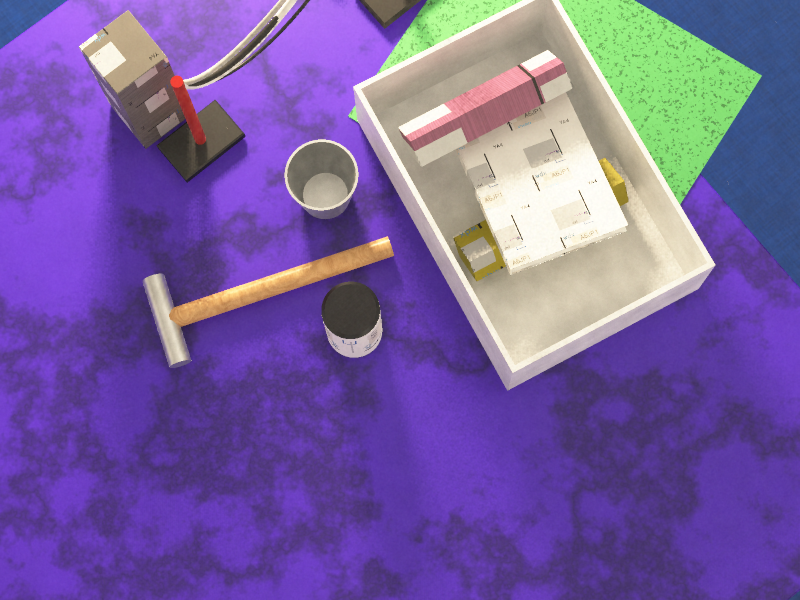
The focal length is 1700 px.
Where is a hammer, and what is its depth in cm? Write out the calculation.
Pixel: (246, 294)
Edge pixels: (156, 323), (391, 249)
Span in the image = sqrt((391 - 156)^2 + (323 - 249)^2) = 246 px
True span ≈ 29.0 cm
Distance = focal length * true span / span in the image = 1700 * 29.0 / 246 = 200.4 cm
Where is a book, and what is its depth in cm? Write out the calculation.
Pixel: (541, 186)
Edge pixels: (484, 213), (597, 161)
Span in the image = sqrt((597 - 484)^2 + (213 - 161)^2) = 124 px
True span ≈ 14.6 cm
Distance = focal length * true span / span in the image = 1700 * 14.6 / 124 = 200.2 cm
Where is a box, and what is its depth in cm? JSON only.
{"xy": [134, 78], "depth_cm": 188.5}
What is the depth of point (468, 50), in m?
2.030
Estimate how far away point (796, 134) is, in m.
2.893
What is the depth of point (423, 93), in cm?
208.4
